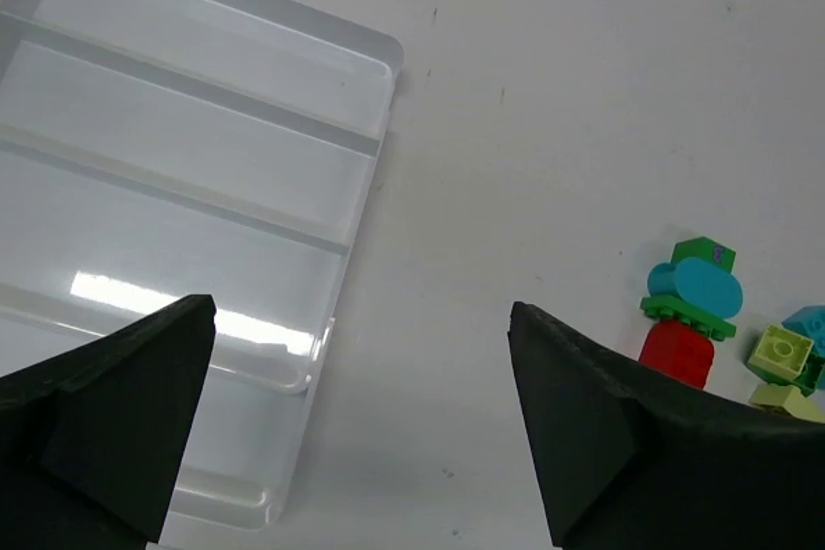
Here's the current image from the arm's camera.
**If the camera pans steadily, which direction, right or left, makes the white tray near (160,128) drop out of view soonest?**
right

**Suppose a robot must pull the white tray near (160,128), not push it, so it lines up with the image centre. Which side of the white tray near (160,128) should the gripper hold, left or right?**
right

